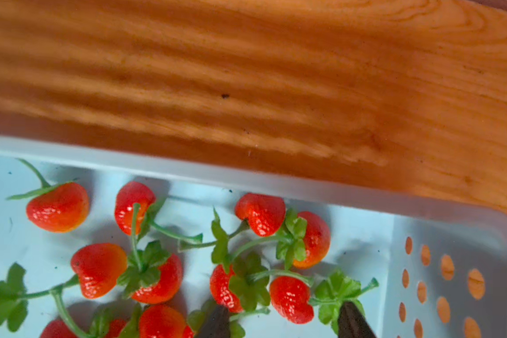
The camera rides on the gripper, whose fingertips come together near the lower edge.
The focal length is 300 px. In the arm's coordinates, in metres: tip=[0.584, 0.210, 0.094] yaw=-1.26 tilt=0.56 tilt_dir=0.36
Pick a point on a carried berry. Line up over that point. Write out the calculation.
Carried berry: at (289, 291)
Spot straight below the gripper: (291, 266)
Offset right in the image ≈ -0.001 m
Offset up in the image ≈ -0.012 m
Image right, in the arm's axes = (cos(yaw), sin(yaw)) = (cos(-1.26), sin(-1.26)) = (0.306, -0.952)
Image up, in the arm's axes = (-sin(yaw), cos(yaw)) = (0.952, 0.306)
Move = offset right · image right + offset up · image up = -0.001 · (0.306, -0.952) + (-0.012) · (0.952, 0.306) = (-0.012, -0.003) m
New position = tip + move = (0.584, 0.210) + (-0.012, -0.003) = (0.572, 0.207) m
Distance to move = √((-0.012)² + (-0.003)²) = 0.012 m
Already lined up (within 0.02 m)? 0.012 < 0.02, so yes
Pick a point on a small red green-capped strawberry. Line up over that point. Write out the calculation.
Small red green-capped strawberry: at (260, 210)
Spot straight below the gripper: (291, 266)
Offset right in the image ≈ -0.016 m
Offset up in the image ≈ 0.027 m
Image right, in the arm's axes = (cos(yaw), sin(yaw)) = (cos(-1.26), sin(-1.26)) = (0.306, -0.952)
Image up, in the arm's axes = (-sin(yaw), cos(yaw)) = (0.952, 0.306)
Move = offset right · image right + offset up · image up = -0.016 · (0.306, -0.952) + 0.027 · (0.952, 0.306) = (0.021, 0.023) m
New position = tip + move = (0.584, 0.210) + (0.021, 0.023) = (0.605, 0.233) m
Distance to move = √(0.021² + 0.023²) = 0.031 m
Already lined up (within 0.02 m)? 0.031 ≥ 0.02, so no
